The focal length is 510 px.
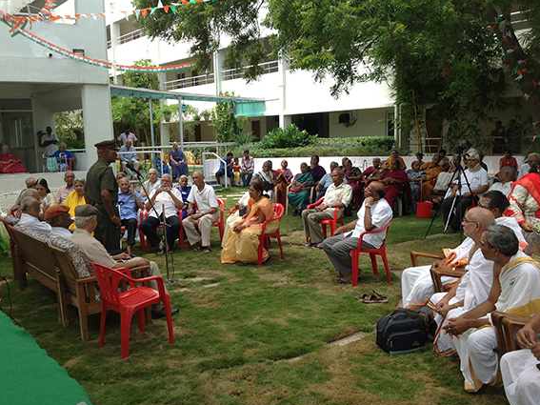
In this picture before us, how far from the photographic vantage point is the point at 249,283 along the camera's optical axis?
657cm

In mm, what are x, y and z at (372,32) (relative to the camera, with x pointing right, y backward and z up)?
(1806, -9070, 2978)

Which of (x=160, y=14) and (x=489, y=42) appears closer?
(x=489, y=42)

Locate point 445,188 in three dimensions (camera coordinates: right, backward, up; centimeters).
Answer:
(371, -1092, 30)

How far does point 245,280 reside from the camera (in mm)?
6717

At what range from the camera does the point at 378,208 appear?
6.24 meters

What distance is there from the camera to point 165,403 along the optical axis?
3.54 metres

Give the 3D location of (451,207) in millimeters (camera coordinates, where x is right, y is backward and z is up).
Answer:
(3320, -9408, -89)

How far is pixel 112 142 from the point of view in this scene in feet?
21.0

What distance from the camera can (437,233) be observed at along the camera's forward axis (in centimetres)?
936

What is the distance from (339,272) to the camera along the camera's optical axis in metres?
6.53

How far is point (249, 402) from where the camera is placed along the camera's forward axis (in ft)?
11.6

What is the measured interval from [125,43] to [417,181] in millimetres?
27090

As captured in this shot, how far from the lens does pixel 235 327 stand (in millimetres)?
4963

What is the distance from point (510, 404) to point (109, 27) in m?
37.4

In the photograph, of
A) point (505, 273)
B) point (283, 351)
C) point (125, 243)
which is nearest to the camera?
point (505, 273)

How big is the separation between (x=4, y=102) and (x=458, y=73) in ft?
38.4

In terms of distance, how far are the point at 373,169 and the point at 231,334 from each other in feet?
28.0

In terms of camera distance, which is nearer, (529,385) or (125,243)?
(529,385)

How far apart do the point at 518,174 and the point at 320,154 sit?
28.9ft

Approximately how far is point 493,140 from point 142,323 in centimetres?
1233

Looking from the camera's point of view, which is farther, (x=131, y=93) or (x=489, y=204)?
(x=131, y=93)

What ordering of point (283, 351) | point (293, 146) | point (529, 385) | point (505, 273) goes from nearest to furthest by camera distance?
1. point (529, 385)
2. point (505, 273)
3. point (283, 351)
4. point (293, 146)
